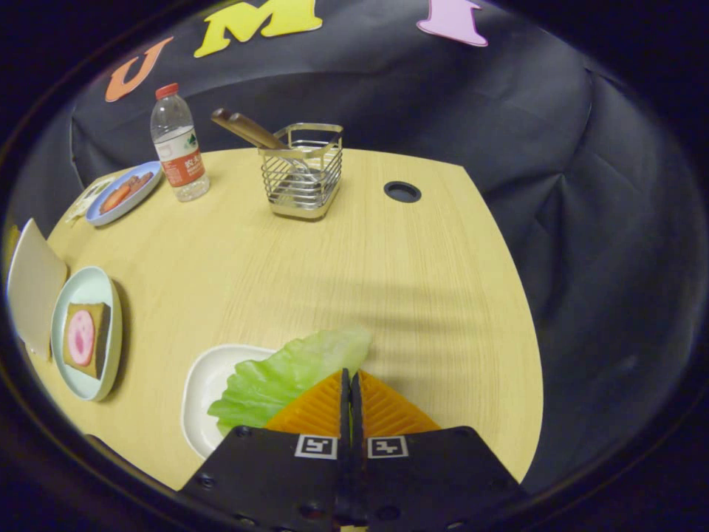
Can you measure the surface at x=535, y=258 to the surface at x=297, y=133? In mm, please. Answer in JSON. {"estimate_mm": 777}
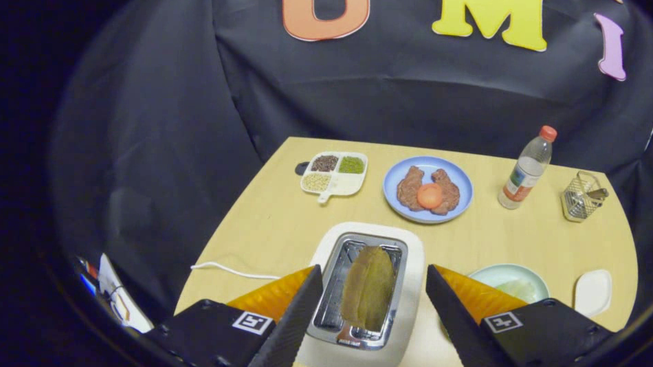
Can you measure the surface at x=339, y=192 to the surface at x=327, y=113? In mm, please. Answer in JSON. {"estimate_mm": 378}
